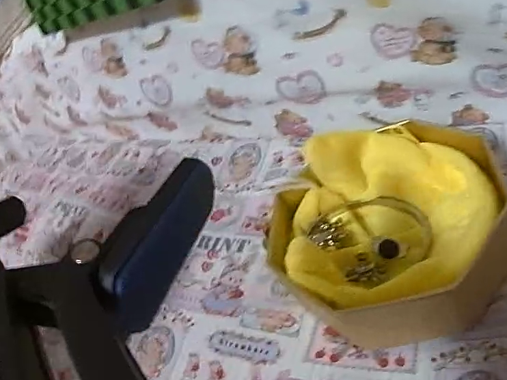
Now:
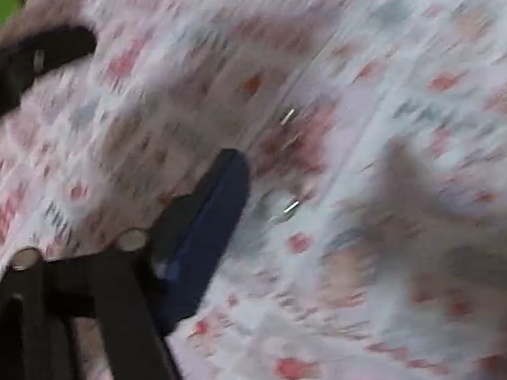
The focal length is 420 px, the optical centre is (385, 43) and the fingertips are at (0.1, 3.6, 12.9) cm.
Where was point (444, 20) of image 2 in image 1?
[225, 164]
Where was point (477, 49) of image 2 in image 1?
[244, 184]
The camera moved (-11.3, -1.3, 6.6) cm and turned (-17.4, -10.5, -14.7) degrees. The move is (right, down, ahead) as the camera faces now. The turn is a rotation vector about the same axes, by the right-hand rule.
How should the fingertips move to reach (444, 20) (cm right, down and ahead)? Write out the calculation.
Same point in image 1: (225, 164)
Lens distortion: too large to triangulate
Depth ≈ 26.1 cm
Right of the camera = (x - centre x) · depth / focal length = (444 - 385) · 26.1 / 420 = 3.7 cm
Down from the camera = (y - centre y) · depth / focal length = (20 - 43) · 26.1 / 420 = -1.4 cm
From the fingertips = (right, down, depth) - fingertips = (3.7, -1.4, 26.1) - (0.1, 3.6, 12.9) = (3.6, -5.0, 13.2) cm
Is that point where the fingertips would close? no
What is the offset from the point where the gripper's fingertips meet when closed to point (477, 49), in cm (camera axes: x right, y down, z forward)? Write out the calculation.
Same point in image 1: (244, 184)
Lens distortion: too large to triangulate
Depth ≈ 24.1 cm
Right of the camera = (x - centre x) · depth / focal length = (477 - 385) · 24.1 / 420 = 5.3 cm
Down from the camera = (y - centre y) · depth / focal length = (49 - 43) · 24.1 / 420 = 0.3 cm
From the fingertips = (right, down, depth) - fingertips = (5.3, 0.3, 24.1) - (0.1, 3.6, 12.9) = (5.2, -3.3, 11.2) cm
Is that point where the fingertips would close? no
